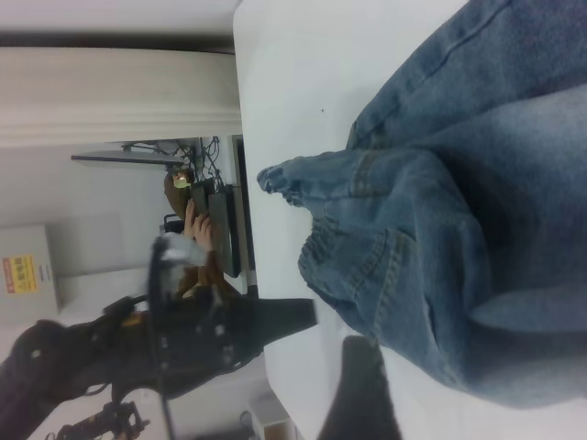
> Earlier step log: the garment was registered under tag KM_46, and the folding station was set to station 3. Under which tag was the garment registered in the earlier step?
The garment was registered under tag KM_46.
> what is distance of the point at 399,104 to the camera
35.6 centimeters
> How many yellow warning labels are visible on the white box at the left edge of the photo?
One label.
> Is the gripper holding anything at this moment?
The gripper does not appear to be holding anything.
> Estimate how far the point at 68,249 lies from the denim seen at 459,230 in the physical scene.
272.9 centimeters
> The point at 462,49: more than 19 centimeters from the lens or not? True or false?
true
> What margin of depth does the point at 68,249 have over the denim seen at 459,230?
247.9 centimeters
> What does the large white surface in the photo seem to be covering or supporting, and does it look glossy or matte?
It is supporting a piece of blue fabric, and it looks matte.
